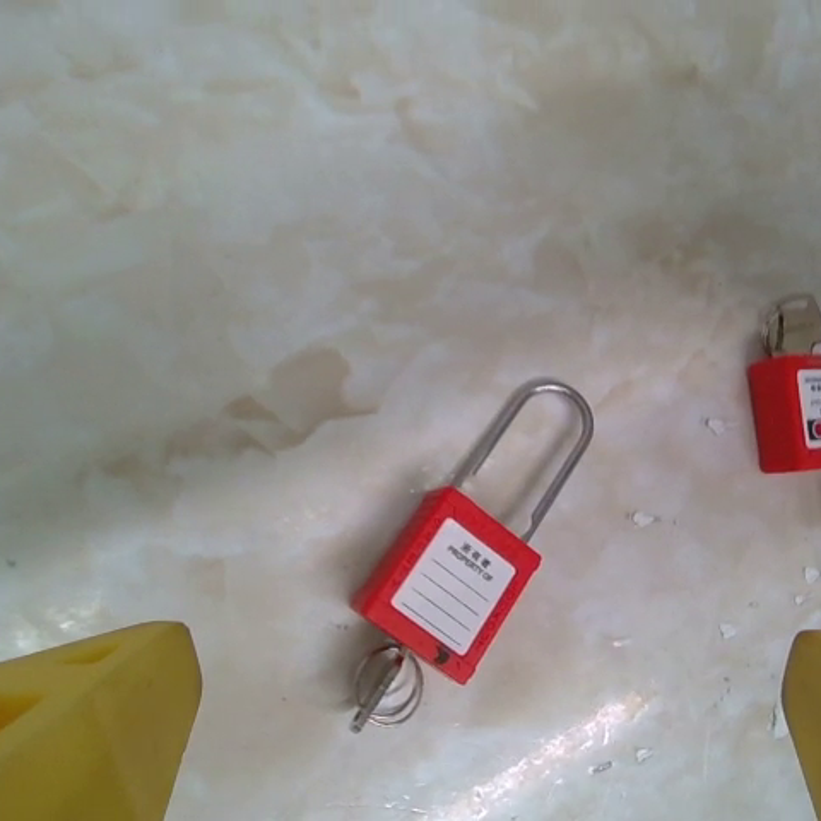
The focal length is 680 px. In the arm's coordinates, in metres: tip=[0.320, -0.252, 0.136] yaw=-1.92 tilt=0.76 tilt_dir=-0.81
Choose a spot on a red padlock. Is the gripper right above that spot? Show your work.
Red padlock: pixel (447, 582)
Going straight down, the gripper lands at: (335, 604)
Error right in the picture ≈ 0.028 m
Error up in the picture ≈ 0.007 m
Picture right, in the arm's axes = (cos(yaw), sin(yaw)) = (cos(-1.92), sin(-1.92)) = (-0.342, -0.940)
Picture up, in the arm's axes = (-sin(yaw), cos(yaw)) = (0.940, -0.342)
Move = error right × picture right + error up × picture up = 0.028 × (-0.342, -0.940) + 0.007 × (0.940, -0.342) = (-0.003, -0.029) m
Target = tip + move = (0.320, -0.252) + (-0.003, -0.029) = (0.317, -0.281) m
Length of the move = √((-0.003)² + (-0.029)²) = 0.029 m
Lined up (within 0.02 m)? 0.029 ≥ 0.02, so no
